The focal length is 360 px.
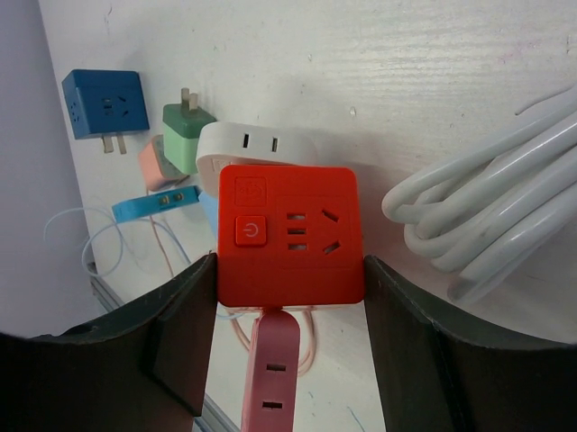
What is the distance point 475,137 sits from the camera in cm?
14.0

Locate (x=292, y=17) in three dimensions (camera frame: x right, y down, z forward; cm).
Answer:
(-0.2, -11.2, 19.3)

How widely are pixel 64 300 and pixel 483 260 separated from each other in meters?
0.834

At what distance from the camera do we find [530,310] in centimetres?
14.0

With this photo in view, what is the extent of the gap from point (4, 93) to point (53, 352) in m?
0.749

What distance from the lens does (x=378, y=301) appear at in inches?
4.69

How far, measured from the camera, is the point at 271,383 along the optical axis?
0.133m

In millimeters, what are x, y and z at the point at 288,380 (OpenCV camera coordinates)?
(-3, 60, 134)

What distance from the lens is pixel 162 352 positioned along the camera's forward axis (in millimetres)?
83

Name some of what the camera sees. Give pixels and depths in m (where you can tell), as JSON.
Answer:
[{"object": "socket", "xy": [288, 234], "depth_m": 0.141}, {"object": "coiled white cable", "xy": [487, 216]}]

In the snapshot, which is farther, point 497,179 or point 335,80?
point 335,80

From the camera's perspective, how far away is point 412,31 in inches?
5.81

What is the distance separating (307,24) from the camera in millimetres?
186

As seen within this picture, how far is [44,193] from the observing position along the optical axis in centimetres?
66.2

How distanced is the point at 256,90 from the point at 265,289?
0.478 ft

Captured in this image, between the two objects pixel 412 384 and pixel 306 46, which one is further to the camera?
pixel 306 46

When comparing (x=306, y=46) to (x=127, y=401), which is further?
(x=306, y=46)

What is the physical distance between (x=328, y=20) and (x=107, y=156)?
1.376 feet
